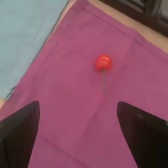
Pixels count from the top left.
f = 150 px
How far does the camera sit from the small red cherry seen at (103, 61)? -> around 22.5 centimetres
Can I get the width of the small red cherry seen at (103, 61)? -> around 2.5 centimetres
